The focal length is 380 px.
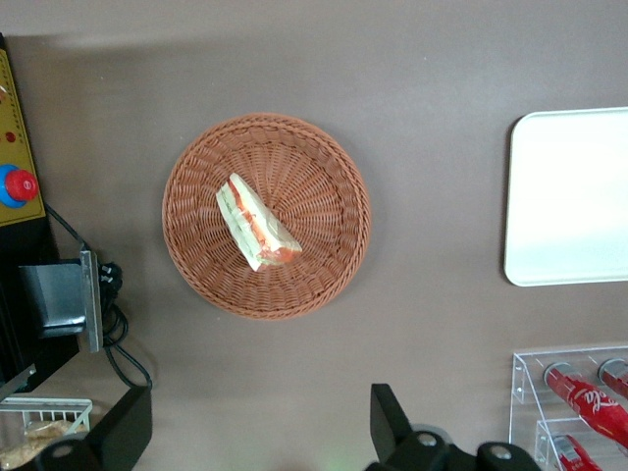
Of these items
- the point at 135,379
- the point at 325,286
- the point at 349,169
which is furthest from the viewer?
the point at 135,379

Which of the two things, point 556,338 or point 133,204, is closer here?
point 133,204

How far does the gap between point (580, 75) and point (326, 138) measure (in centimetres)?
38.1

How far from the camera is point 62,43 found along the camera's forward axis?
1.758 feet

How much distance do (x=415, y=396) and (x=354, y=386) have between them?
0.108 meters

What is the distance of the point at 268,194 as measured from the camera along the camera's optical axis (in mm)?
564

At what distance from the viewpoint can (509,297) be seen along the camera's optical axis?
2.028ft

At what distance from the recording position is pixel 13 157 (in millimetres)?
522

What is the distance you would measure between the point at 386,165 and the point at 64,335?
21.39 inches

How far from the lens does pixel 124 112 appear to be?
0.556 meters

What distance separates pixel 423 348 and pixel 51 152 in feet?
2.174

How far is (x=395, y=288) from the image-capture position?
24.23 inches

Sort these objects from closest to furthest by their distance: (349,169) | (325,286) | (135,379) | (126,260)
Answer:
(349,169) < (325,286) < (126,260) < (135,379)

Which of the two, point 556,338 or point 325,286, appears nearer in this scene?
point 325,286

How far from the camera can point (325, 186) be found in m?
0.563

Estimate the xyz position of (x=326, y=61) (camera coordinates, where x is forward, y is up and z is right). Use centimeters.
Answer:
(53.9, 25.5, 1.4)

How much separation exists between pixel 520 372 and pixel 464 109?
44.8cm

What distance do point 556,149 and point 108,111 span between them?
666 mm

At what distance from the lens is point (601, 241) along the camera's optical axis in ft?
1.951

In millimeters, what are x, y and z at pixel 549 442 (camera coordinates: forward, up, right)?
(655, -349, 402)

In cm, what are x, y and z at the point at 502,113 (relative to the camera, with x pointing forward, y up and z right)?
(55.4, 18.6, 27.3)

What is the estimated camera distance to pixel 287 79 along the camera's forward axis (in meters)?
0.545

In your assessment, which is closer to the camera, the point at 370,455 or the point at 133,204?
the point at 133,204
